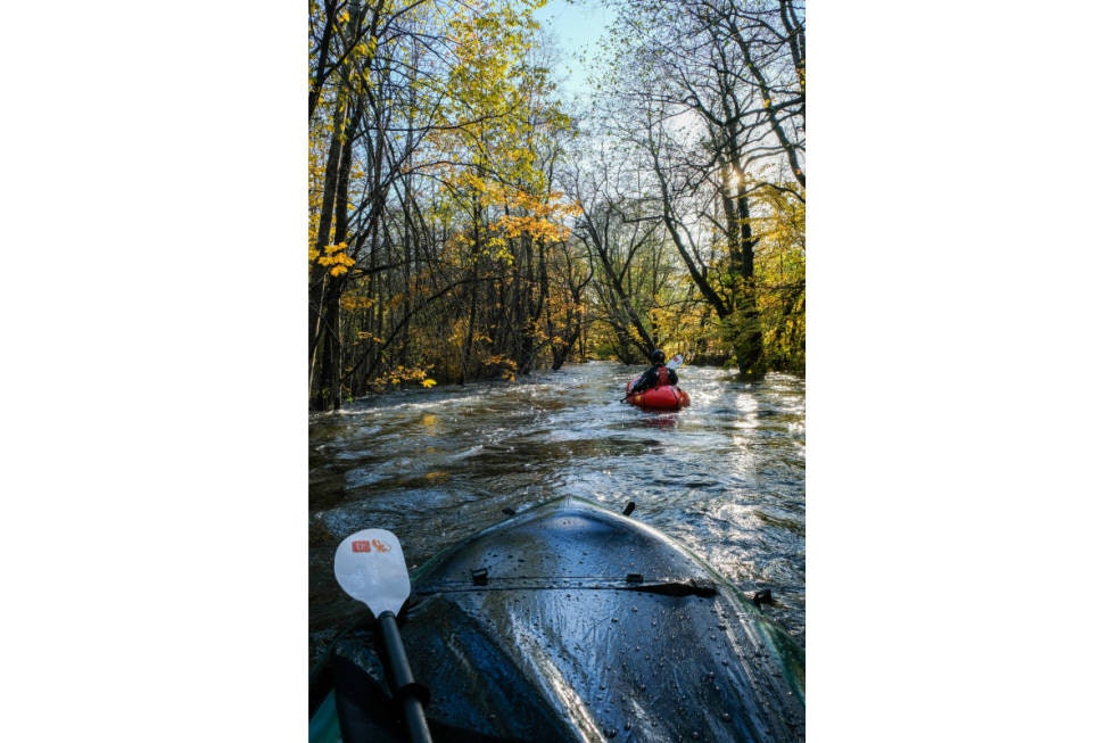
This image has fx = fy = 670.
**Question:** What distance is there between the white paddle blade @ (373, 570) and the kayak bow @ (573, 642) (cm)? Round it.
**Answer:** 54

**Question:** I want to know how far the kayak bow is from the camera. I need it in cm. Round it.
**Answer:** 122

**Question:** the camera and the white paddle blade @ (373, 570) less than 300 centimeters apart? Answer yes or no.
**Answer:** yes

